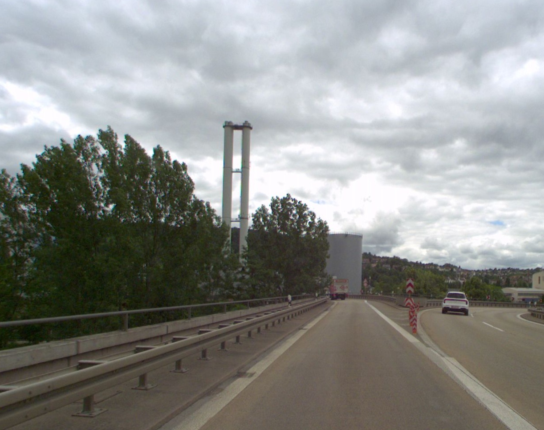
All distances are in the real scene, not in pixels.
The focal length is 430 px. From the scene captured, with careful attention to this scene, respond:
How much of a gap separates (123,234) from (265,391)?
39.7m

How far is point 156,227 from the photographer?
50.5 meters

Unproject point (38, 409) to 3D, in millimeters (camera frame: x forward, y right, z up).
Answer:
(3855, -1962, -1655)

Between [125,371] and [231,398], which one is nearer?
[125,371]

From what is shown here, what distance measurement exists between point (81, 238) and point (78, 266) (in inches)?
140

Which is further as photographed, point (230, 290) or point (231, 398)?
point (230, 290)

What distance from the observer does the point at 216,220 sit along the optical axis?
44.3 m

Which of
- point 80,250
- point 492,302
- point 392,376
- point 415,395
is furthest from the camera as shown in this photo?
point 492,302

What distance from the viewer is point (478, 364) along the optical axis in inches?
310

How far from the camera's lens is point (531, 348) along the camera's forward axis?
10.3 metres

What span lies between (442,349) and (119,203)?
3738cm

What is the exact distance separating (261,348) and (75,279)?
4422 cm

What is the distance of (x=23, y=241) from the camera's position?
48416mm

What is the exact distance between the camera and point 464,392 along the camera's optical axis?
18.6 feet

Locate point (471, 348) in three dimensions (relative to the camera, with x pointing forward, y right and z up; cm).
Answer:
(1024, 522, -339)

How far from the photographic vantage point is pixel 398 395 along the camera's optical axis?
5.74 meters

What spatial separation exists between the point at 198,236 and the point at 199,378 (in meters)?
38.1

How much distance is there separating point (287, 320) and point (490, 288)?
57532 millimetres

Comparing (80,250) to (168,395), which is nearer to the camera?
(168,395)

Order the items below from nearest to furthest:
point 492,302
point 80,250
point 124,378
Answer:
point 124,378, point 80,250, point 492,302

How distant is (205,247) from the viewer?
45057 mm

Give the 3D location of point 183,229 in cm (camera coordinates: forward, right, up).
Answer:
(4743, -879, -168)

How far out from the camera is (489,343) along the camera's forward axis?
451 inches
